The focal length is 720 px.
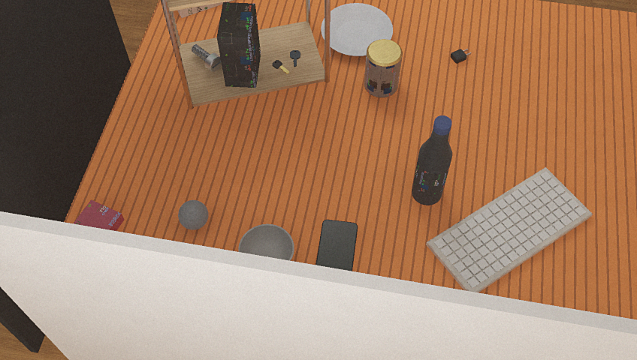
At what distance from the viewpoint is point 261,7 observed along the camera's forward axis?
1.698m

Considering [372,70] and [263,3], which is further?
[263,3]

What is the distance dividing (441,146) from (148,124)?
62.9 cm

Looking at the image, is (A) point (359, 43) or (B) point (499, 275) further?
(A) point (359, 43)

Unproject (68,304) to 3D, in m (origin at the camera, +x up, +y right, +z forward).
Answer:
(-0.213, -0.426, 1.235)

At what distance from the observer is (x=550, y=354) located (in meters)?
1.015

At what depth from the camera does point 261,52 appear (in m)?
1.613

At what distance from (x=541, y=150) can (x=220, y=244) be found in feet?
2.219

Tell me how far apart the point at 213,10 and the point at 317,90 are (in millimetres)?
342

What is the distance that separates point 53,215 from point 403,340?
114.6 centimetres

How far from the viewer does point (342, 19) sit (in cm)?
166.6

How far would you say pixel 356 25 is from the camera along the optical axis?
1660 mm

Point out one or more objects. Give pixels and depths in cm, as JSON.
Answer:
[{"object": "plate", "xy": [357, 28], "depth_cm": 165.7}, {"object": "can", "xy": [382, 67], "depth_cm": 146.7}, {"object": "bolt", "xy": [207, 58], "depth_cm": 155.8}, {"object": "bowl", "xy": [267, 242], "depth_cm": 136.7}]

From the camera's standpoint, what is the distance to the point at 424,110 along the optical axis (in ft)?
5.037

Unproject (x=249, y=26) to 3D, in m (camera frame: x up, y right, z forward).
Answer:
(0.306, -0.137, 1.444)

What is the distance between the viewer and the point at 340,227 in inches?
54.27

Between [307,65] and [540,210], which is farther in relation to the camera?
[307,65]

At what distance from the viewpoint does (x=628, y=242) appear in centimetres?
136.7
